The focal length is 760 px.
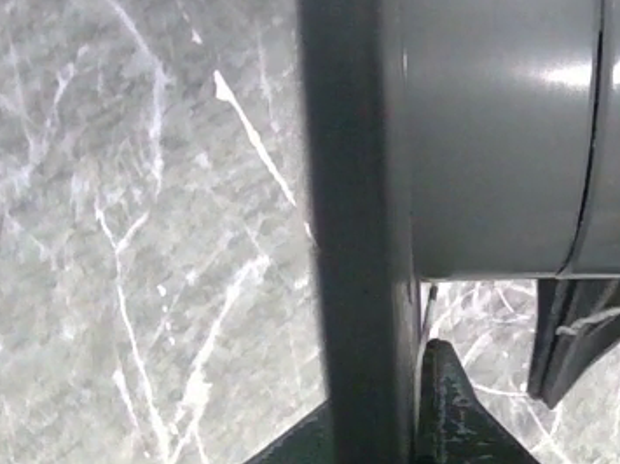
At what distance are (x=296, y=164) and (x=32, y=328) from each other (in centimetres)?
18.7

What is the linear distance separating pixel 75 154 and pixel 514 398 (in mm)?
336

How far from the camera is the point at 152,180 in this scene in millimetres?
490

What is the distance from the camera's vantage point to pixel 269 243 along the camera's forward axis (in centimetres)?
50.4

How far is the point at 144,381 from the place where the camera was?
0.466 metres

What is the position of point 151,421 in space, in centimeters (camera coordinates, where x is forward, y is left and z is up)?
(46.4, 9.1, -11.2)

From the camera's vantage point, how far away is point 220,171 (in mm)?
503

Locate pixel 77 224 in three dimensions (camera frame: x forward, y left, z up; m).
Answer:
(0.472, 0.132, 0.004)

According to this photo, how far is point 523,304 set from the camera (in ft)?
1.808

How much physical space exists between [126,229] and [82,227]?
24 millimetres

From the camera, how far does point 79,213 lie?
0.474 m

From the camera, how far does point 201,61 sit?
1.681 feet

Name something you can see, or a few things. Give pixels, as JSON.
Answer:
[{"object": "grey hub", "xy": [514, 47]}]

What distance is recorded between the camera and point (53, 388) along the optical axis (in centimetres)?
45.2

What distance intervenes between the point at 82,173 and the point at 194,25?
4.79 inches
